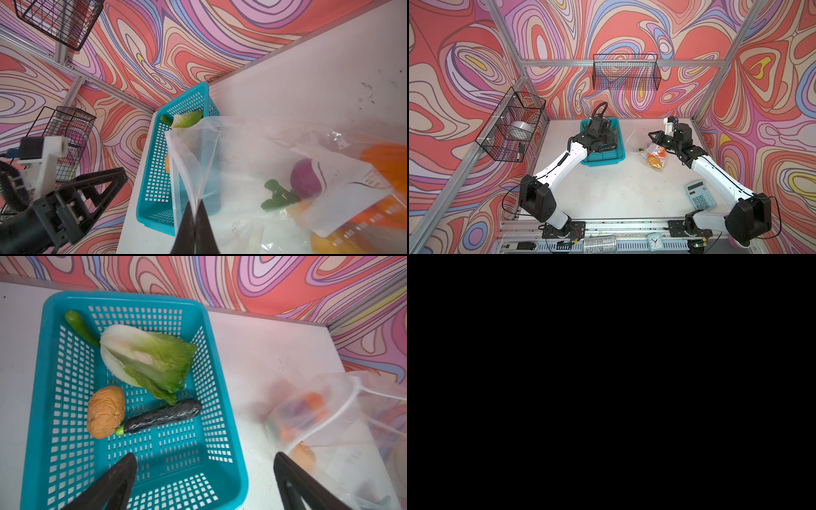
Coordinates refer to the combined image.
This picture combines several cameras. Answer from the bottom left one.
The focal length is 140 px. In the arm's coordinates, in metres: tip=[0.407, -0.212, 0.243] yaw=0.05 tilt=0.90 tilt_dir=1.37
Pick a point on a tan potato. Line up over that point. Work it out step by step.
Tan potato: pixel (105, 412)
Going straight down, the gripper lands at: (171, 450)
Gap right in the image ≈ -0.114 m
Gap up in the image ≈ 0.057 m
Image right, in the arm's axes = (cos(yaw), sin(yaw)) = (cos(0.05), sin(0.05)) = (0.999, 0.050)
Image up, in the arm's axes = (-sin(yaw), cos(yaw)) = (-0.050, 0.999)
Move = gap right · image right + gap up · image up = -0.114 · (0.999, 0.050) + 0.057 · (-0.050, 0.999) = (-0.117, 0.051) m
Goal = tip + move = (0.407, -0.212) + (-0.117, 0.051) = (0.290, -0.161) m
Distance to move = √((-0.117)² + 0.051²) = 0.128 m
Lined up before moving (within 0.02 m)? 0.128 ≥ 0.02, so no
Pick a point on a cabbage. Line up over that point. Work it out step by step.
Cabbage: pixel (145, 359)
Going straight down, the gripper lands at: (171, 450)
Gap right in the image ≈ -0.062 m
Gap up in the image ≈ 0.134 m
Image right, in the arm's axes = (cos(yaw), sin(yaw)) = (cos(0.05), sin(0.05)) = (0.999, 0.050)
Image up, in the arm's axes = (-sin(yaw), cos(yaw)) = (-0.050, 0.999)
Move = gap right · image right + gap up · image up = -0.062 · (0.999, 0.050) + 0.134 · (-0.050, 0.999) = (-0.069, 0.131) m
Goal = tip + move = (0.407, -0.212) + (-0.069, 0.131) = (0.338, -0.081) m
Distance to move = √((-0.069)² + 0.131²) = 0.148 m
Lined up before moving (within 0.02 m)? 0.148 ≥ 0.02, so no
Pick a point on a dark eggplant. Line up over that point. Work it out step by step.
Dark eggplant: pixel (162, 416)
Going straight down, the gripper lands at: (171, 450)
Gap right in the image ≈ -0.024 m
Gap up in the image ≈ 0.057 m
Image right, in the arm's axes = (cos(yaw), sin(yaw)) = (cos(0.05), sin(0.05)) = (0.999, 0.050)
Image up, in the arm's axes = (-sin(yaw), cos(yaw)) = (-0.050, 0.999)
Move = gap right · image right + gap up · image up = -0.024 · (0.999, 0.050) + 0.057 · (-0.050, 0.999) = (-0.027, 0.056) m
Goal = tip + move = (0.407, -0.212) + (-0.027, 0.056) = (0.380, -0.156) m
Distance to move = √((-0.027)² + 0.056²) = 0.062 m
Lined up before moving (within 0.02 m)? 0.062 ≥ 0.02, so no
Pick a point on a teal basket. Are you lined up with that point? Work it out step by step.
Teal basket: pixel (123, 300)
Going straight down, the gripper lands at: (171, 450)
Gap right in the image ≈ -0.114 m
Gap up in the image ≈ 0.236 m
Image right, in the arm's axes = (cos(yaw), sin(yaw)) = (cos(0.05), sin(0.05)) = (0.999, 0.050)
Image up, in the arm's axes = (-sin(yaw), cos(yaw)) = (-0.050, 0.999)
Move = gap right · image right + gap up · image up = -0.114 · (0.999, 0.050) + 0.236 · (-0.050, 0.999) = (-0.126, 0.230) m
Goal = tip + move = (0.407, -0.212) + (-0.126, 0.230) = (0.281, 0.018) m
Distance to move = √((-0.126)² + 0.230²) = 0.262 m
Lined up (within 0.02 m)? 0.262 ≥ 0.02, so no
